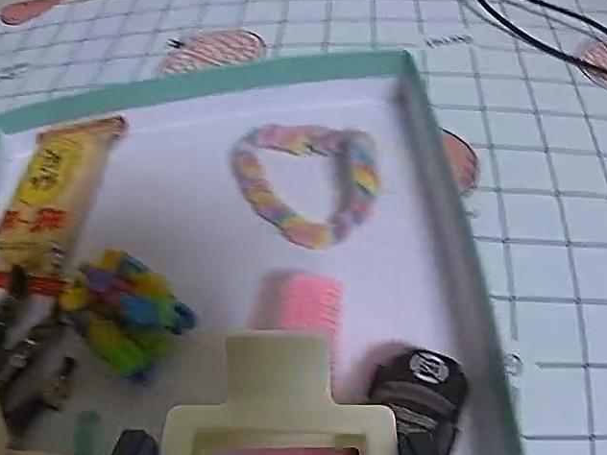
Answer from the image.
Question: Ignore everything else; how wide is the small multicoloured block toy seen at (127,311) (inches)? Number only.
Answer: 1.7

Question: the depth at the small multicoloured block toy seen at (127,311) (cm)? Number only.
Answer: 19.9

